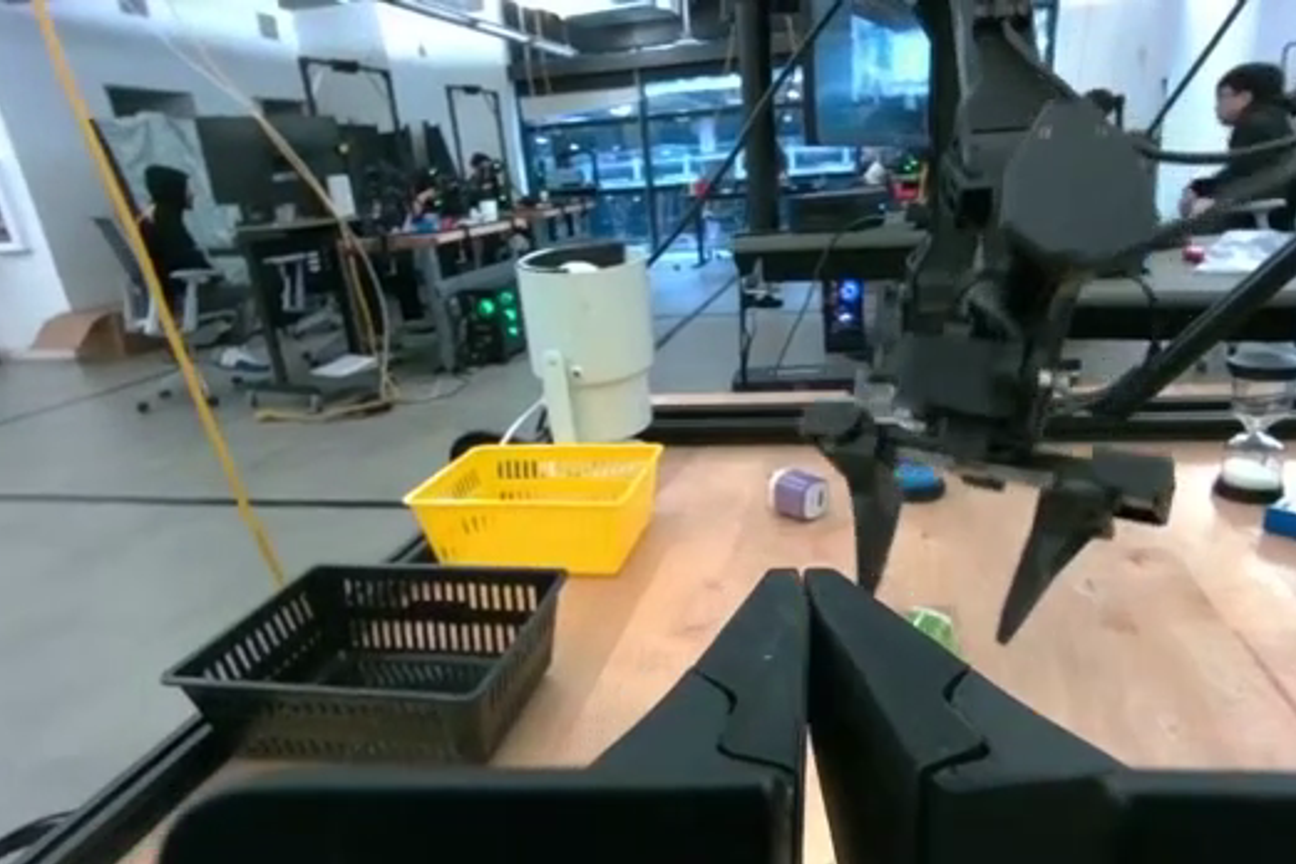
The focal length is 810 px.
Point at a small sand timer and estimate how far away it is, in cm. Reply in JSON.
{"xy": [1264, 368], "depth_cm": 53.0}
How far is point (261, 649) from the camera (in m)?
0.41
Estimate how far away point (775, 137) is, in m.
1.16
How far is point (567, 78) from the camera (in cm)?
460.0
